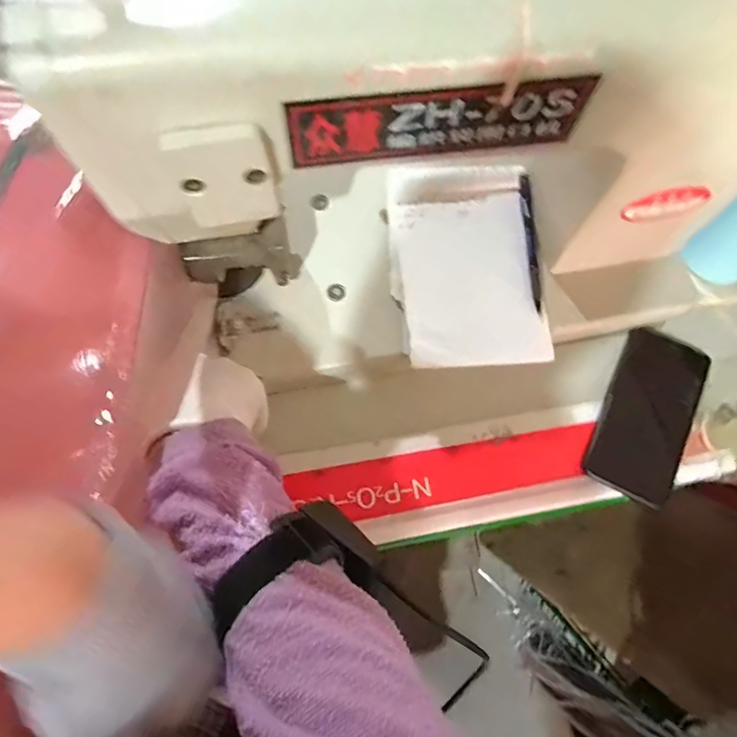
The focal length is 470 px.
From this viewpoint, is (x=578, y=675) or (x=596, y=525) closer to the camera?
(x=578, y=675)

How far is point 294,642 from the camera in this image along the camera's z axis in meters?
0.217

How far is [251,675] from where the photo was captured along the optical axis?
0.704 ft

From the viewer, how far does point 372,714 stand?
201 mm

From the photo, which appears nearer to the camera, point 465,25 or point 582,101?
point 465,25

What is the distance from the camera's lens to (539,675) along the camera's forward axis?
0.863m

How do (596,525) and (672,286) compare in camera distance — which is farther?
(596,525)

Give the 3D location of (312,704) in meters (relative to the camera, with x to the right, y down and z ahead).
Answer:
(-0.024, 0.145, 0.203)

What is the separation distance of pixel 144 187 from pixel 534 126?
0.736 feet

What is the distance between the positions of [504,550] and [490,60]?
0.988 meters

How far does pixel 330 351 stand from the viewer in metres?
0.414

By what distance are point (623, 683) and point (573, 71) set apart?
84.3 centimetres

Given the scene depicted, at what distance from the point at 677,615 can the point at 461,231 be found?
28.26 inches

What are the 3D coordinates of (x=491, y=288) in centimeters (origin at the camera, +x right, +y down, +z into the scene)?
(11.1, -7.2, 42.5)

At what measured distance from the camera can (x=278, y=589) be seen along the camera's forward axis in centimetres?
23.3

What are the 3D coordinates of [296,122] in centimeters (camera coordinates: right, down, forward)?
(-3.7, -12.5, 23.9)

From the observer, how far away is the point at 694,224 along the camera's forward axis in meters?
0.405

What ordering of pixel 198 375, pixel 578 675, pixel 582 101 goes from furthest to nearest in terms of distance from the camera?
pixel 578 675 → pixel 198 375 → pixel 582 101

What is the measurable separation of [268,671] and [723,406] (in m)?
0.473

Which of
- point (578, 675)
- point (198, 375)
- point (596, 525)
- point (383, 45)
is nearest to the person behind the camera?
point (383, 45)

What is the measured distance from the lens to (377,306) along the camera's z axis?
42.6 cm

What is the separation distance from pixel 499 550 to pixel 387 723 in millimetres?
902

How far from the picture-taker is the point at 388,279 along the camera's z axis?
0.431 m
